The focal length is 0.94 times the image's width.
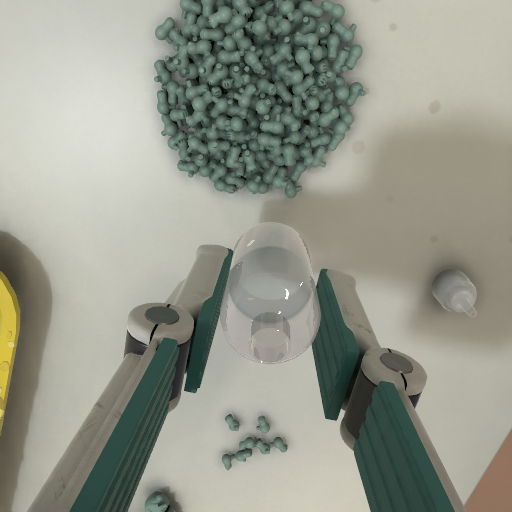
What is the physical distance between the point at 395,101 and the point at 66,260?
17.5 cm

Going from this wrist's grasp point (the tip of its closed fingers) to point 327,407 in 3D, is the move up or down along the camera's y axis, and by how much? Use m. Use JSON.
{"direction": "down", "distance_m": 0.025}

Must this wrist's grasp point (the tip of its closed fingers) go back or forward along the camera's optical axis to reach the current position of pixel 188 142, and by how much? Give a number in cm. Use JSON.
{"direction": "forward", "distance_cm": 4.3}

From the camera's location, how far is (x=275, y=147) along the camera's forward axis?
0.213 metres

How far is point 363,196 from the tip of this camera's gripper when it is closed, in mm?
87

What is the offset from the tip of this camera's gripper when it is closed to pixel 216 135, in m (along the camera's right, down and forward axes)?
(-0.022, -0.071, 0.041)

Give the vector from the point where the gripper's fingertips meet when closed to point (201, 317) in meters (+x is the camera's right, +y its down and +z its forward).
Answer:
(-0.020, -0.002, -0.041)

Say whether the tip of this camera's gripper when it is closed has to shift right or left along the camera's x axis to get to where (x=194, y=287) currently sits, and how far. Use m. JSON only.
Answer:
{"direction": "left", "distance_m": 0.024}

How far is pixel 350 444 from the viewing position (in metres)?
0.131

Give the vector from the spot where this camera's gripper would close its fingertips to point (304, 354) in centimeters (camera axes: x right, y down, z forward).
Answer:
(2.1, 3.4, 8.9)

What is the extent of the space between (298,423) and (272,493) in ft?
0.179

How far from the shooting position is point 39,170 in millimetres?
230

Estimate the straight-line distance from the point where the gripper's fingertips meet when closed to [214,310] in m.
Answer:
0.036

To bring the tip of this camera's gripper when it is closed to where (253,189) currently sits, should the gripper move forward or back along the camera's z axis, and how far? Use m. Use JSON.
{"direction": "forward", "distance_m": 0.048}

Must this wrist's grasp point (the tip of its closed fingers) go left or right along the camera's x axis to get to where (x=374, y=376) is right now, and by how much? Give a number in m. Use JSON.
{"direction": "right", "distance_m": 0.025}

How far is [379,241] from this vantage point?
0.236 metres

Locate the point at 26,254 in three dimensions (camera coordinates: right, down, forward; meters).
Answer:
(-0.116, -0.001, 0.245)

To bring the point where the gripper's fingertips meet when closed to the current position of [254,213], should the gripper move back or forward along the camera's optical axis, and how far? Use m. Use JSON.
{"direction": "forward", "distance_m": 0.062}

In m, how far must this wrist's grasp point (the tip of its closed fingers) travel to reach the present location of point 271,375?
0.105

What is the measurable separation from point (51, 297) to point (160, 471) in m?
0.125
